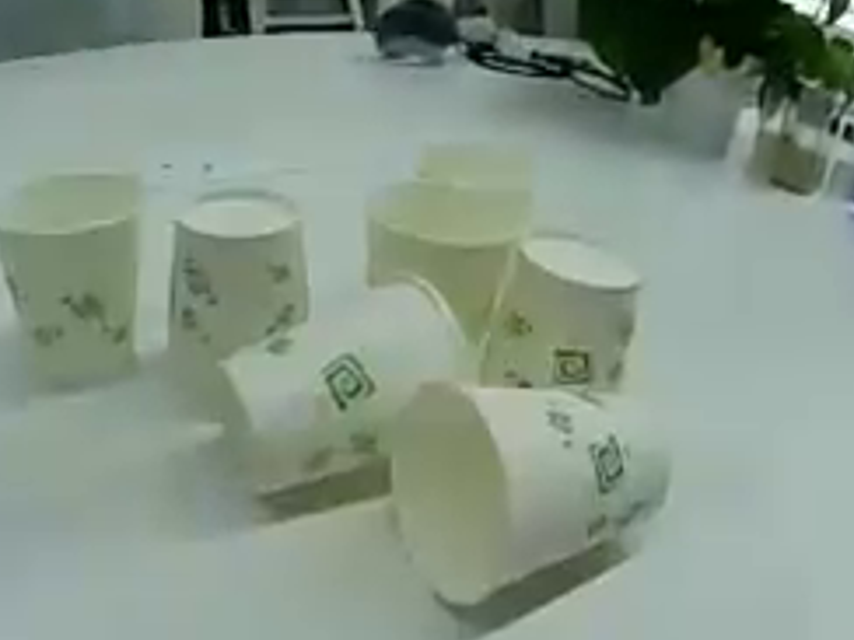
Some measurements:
Which way, left or right, should the paper cup at [512, 480] be dragged across the image to reach the potted plant at [694, 22]?
A) right
B) left
A) right
Look at the paper cup at [512, 480]. Is the potted plant at [694, 22] closer to the camera than that, or farther?
A) closer
B) farther
B) farther
Vertically in the frame, which direction is the paper cup at [512, 480] from the potted plant at [694, 22]: down or up?
A) up
B) down
B) down
